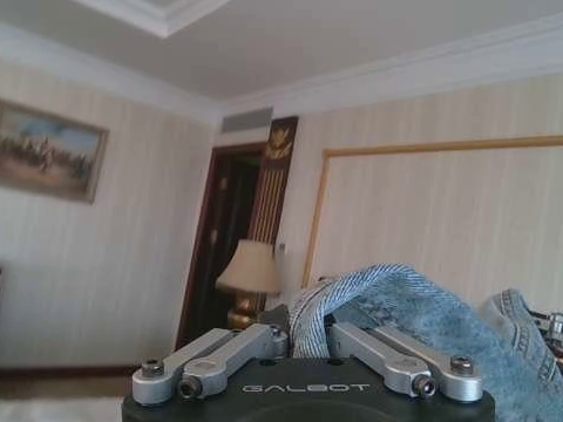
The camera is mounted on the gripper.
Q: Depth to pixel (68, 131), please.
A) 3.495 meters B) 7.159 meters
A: A
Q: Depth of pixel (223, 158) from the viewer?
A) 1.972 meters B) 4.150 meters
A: B
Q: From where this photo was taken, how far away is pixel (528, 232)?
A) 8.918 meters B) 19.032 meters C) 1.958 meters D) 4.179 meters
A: C
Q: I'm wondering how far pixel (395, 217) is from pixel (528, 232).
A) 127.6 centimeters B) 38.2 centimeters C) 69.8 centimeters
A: C
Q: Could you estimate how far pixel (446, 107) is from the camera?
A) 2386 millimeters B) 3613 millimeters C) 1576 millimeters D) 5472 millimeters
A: A
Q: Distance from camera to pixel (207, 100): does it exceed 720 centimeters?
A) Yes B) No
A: B
